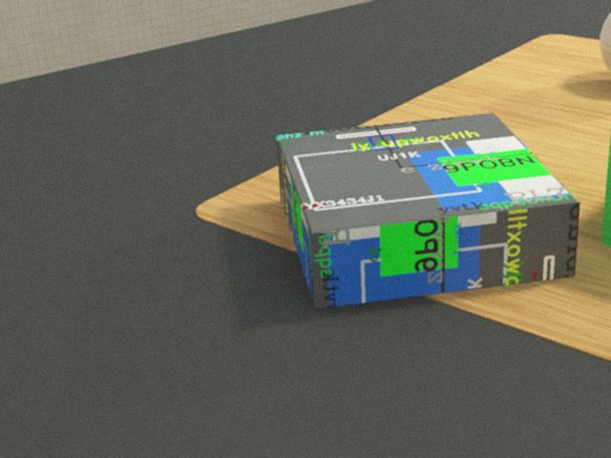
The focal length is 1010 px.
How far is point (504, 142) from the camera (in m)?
0.54
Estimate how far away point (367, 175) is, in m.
0.51
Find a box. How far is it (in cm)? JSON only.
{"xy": [423, 210], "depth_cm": 47.0}
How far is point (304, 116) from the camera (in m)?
0.71
